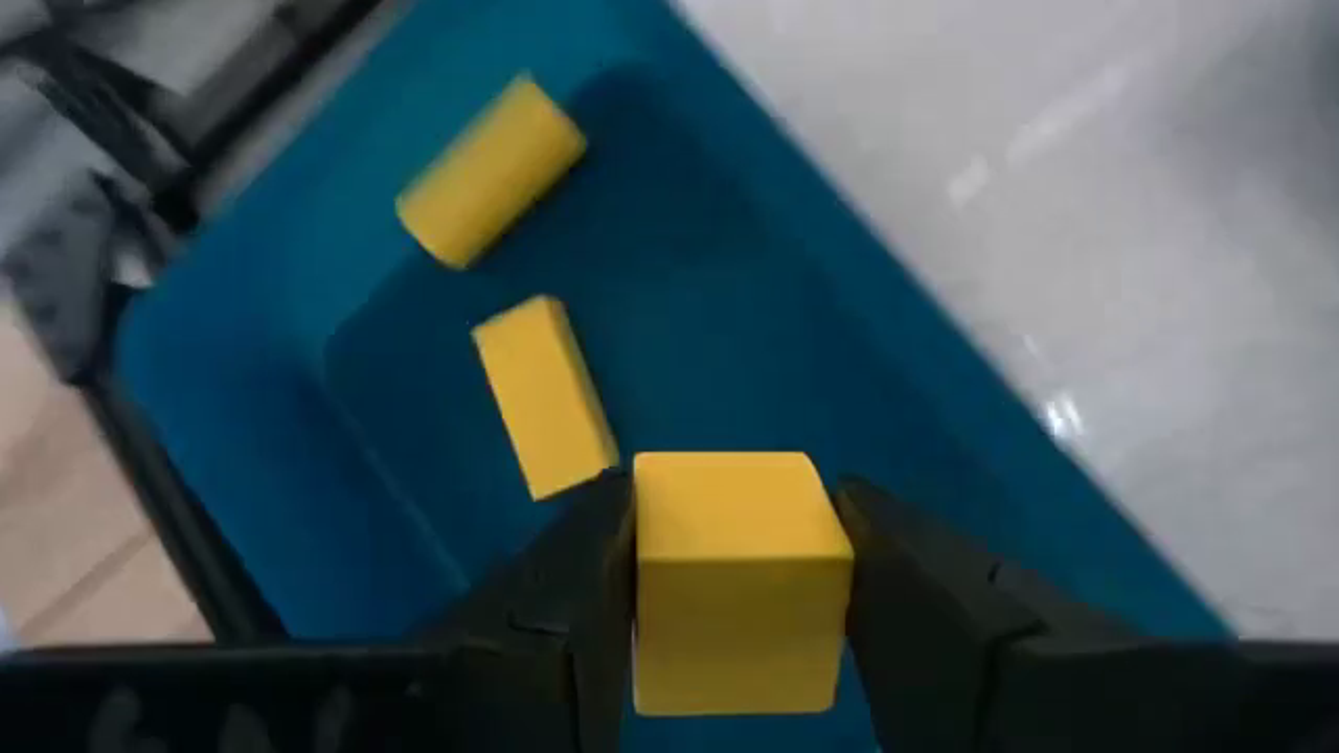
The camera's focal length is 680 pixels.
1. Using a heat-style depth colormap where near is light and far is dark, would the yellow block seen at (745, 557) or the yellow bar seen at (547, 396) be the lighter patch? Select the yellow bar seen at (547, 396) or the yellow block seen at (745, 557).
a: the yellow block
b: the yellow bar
a
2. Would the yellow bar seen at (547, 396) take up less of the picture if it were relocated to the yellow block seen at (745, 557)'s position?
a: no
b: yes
a
